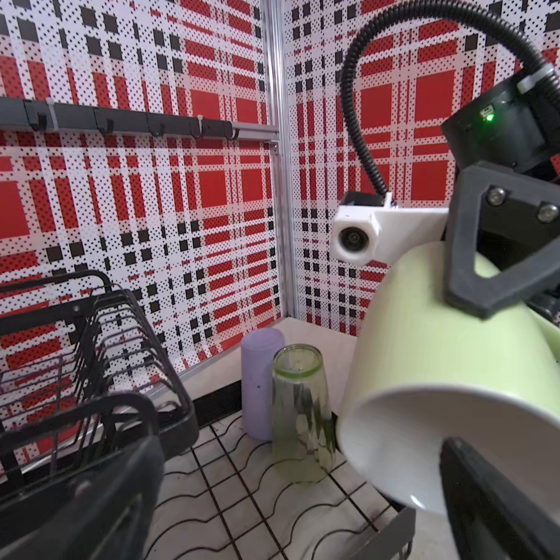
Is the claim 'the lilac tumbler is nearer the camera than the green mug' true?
No.
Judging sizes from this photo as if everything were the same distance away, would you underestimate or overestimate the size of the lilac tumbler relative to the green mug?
Underestimate.
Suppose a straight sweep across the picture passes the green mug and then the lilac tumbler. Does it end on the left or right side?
Left.
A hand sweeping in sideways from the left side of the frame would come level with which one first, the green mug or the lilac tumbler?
The lilac tumbler.
